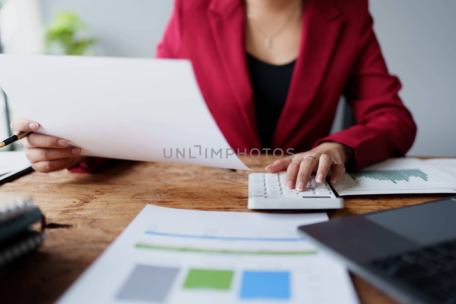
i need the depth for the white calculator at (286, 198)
19.7 in
